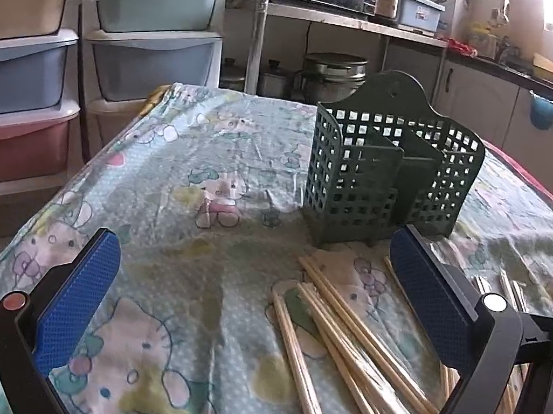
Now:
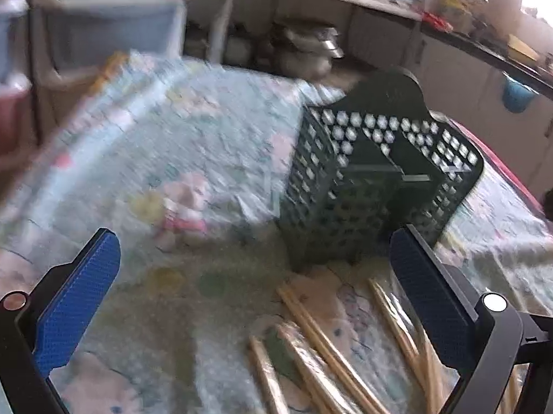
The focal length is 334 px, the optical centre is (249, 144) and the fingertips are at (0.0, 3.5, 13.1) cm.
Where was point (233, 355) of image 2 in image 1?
[256, 308]
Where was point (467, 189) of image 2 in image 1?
[472, 175]
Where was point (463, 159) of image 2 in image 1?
[467, 148]
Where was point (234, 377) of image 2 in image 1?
[256, 323]
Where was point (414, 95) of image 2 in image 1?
[416, 93]
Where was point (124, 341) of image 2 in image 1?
[160, 292]
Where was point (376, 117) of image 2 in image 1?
[385, 116]
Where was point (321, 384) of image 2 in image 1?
[337, 339]
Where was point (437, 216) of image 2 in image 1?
[446, 200]
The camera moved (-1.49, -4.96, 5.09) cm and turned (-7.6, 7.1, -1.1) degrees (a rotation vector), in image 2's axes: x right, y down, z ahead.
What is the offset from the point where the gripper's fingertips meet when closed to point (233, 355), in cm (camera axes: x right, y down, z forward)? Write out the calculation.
In image 1: (256, 308)
Lens distortion: too large to triangulate
Depth: about 18.8 cm
Right of the camera: about -1.1 cm
Down from the camera: about 14.0 cm
Offset = (right, down, depth) - fingertips = (-1.1, 14.0, 18.8) - (0.0, 3.5, 13.1) = (-1.1, 10.5, 5.7) cm
Between the fingers? no
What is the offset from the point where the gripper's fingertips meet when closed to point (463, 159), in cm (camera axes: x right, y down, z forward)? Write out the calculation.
In image 1: (467, 148)
Lens distortion: large, but it has little effect on this depth
Corrected for the turn = (467, 148) rotated by (7.6, -7.1, 1.1) degrees = (414, 108)
Shift in y = 108 - 159 = -51 px
Pixels from centre = 108 - 144 = -36 px
Depth = (focal length * move down - pixels from centre * move ahead) / shift = (334 * (-4.96) - (-36) * 5.09) / (-51) = (-1656.64 - (-183.24)) / (-51) = -1473.4 / (-51) = 28.9 cm
Right of the camera: about 21.8 cm
Down from the camera: about 1.6 cm
Offset = (right, down, depth) - fingertips = (21.8, 1.6, 28.9) - (0.0, 3.5, 13.1) = (21.8, -1.9, 15.8) cm
Between the fingers? no
